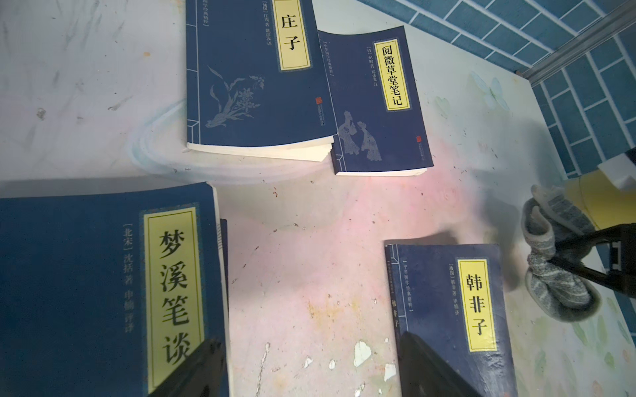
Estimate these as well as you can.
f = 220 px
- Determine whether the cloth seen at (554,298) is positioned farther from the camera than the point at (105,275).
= Yes.
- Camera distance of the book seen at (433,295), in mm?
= 232
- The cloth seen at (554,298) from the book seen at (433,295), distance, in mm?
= 174
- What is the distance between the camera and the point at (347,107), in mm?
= 268
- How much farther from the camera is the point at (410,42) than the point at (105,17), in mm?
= 183
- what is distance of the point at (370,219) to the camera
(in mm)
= 248
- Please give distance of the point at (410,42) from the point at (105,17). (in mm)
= 404
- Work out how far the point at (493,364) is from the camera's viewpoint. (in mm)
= 223
